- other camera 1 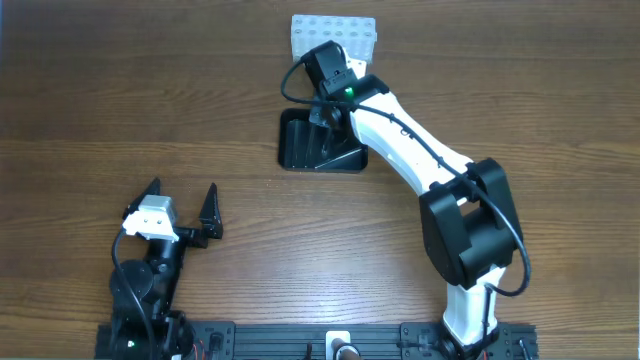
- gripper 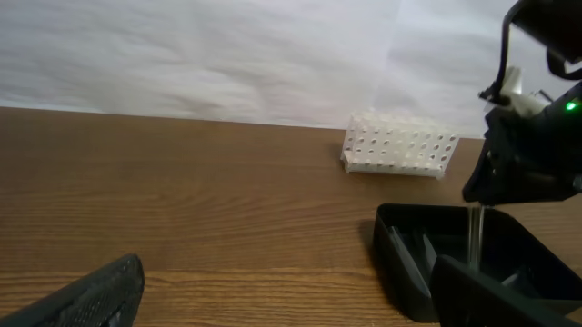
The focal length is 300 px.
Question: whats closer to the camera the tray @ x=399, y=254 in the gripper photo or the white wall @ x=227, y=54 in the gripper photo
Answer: the tray

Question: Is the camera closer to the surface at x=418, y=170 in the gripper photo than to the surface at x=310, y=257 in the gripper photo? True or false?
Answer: false

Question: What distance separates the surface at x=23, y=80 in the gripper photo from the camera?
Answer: approx. 54.6 centimeters

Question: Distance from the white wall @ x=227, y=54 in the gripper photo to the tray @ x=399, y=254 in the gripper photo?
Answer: approx. 45.6 centimeters

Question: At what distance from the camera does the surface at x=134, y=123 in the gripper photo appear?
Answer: approx. 56.7 centimeters

